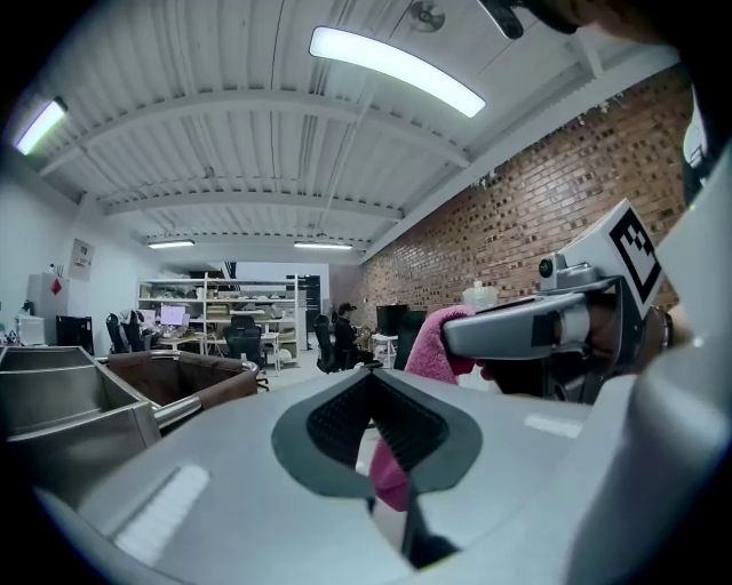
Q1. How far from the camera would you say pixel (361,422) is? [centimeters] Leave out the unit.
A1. 8.9

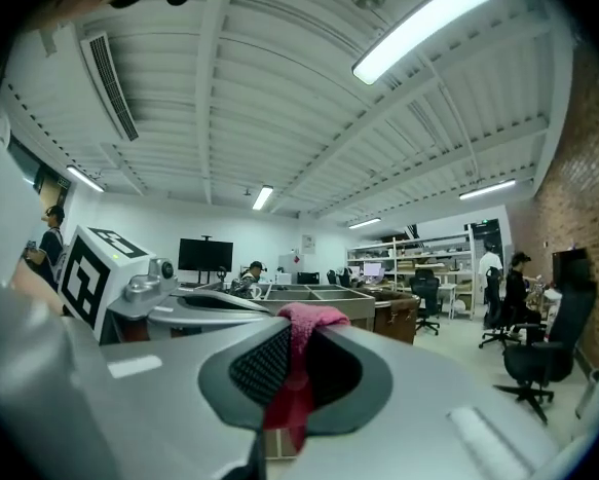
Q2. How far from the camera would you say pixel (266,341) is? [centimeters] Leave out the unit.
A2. 7.2

